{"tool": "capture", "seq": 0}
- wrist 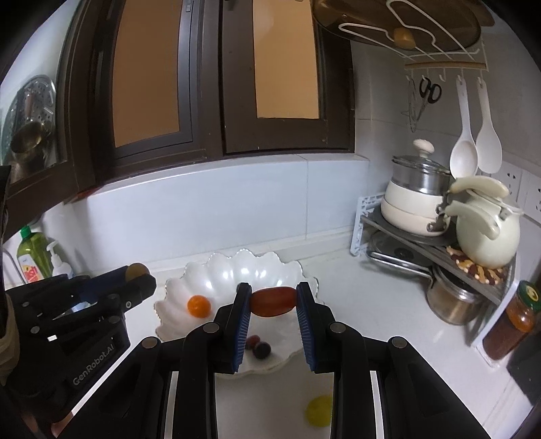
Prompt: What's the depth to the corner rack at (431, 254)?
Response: 0.302 m

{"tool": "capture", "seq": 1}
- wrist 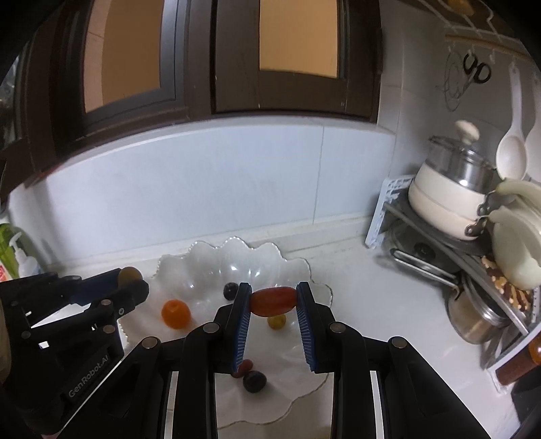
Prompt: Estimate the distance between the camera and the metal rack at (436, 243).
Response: 0.256 m

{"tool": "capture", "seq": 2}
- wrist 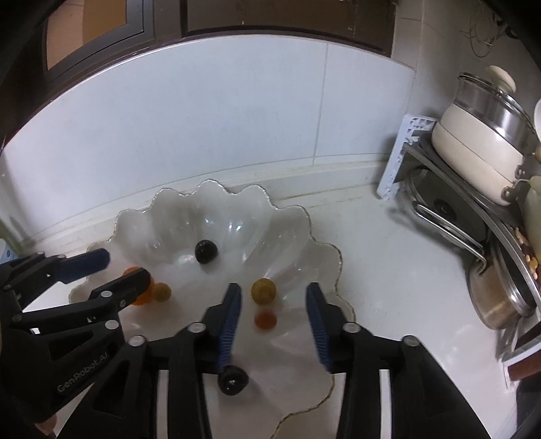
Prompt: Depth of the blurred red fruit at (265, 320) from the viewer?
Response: 0.199 m

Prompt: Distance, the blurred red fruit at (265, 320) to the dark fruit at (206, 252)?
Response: 0.104 m

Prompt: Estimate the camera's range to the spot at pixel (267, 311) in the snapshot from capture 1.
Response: 0.112 m

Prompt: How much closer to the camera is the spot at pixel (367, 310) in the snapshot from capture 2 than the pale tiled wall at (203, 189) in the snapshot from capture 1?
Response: 0.098 m

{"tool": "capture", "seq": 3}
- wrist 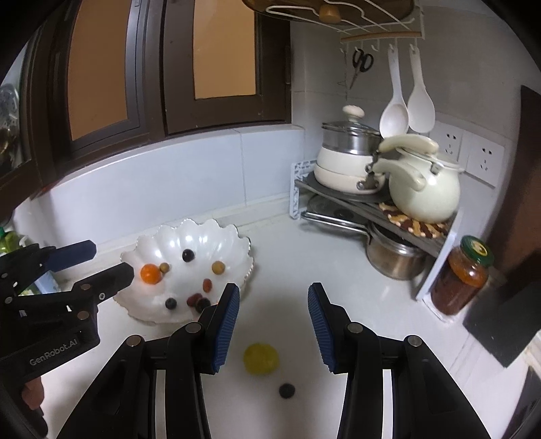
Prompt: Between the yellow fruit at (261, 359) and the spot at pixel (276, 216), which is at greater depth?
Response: The spot at pixel (276, 216)

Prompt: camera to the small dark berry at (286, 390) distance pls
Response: 0.215 m

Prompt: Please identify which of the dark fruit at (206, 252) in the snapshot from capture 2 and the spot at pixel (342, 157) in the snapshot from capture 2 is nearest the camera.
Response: The dark fruit at (206, 252) in the snapshot from capture 2

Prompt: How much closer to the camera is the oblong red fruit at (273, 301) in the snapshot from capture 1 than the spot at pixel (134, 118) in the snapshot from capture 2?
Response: 0.068 m

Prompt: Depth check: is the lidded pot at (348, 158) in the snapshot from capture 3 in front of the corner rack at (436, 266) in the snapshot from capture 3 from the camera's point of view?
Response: No

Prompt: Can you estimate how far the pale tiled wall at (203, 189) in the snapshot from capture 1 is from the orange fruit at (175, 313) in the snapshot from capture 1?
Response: 0.195 m

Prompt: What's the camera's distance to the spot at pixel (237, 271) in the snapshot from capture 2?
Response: 0.241 m

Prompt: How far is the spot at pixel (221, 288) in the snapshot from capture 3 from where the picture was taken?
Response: 0.375 m

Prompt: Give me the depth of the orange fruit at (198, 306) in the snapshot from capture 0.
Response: 0.346 m

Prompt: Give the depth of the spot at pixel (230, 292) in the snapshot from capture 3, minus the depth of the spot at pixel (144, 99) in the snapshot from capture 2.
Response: -0.059 m

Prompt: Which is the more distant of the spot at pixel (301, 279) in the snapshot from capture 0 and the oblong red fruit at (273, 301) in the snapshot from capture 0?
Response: The spot at pixel (301, 279) in the snapshot from capture 0

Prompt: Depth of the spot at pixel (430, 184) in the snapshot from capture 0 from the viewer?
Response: 0.314 m

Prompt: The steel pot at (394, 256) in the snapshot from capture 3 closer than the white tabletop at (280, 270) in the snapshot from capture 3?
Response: Yes

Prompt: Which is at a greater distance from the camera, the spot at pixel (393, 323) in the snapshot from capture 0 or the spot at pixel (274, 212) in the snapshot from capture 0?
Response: The spot at pixel (274, 212) in the snapshot from capture 0

